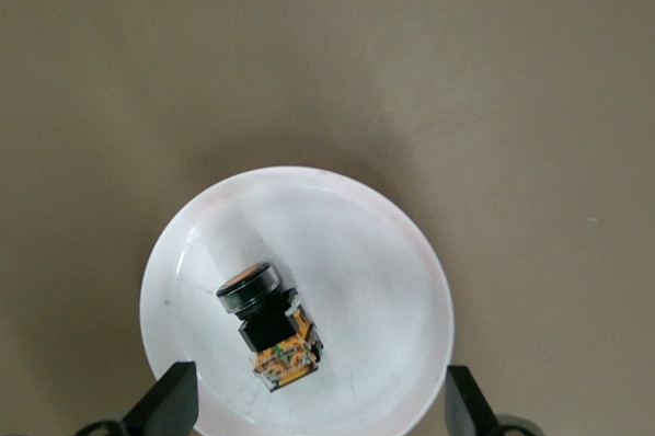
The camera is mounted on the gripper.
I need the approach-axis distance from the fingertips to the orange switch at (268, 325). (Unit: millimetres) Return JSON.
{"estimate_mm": 64}
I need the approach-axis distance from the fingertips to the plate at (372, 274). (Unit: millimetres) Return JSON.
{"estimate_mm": 85}
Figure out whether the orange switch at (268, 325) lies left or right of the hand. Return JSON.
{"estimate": "left"}
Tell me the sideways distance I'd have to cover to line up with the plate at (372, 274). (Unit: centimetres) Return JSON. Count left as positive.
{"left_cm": -2.3}
